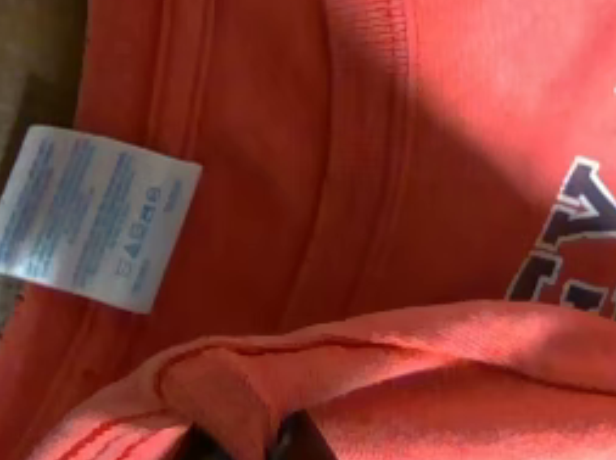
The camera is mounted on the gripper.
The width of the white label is 1.3 inches.
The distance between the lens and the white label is 6.0 inches.
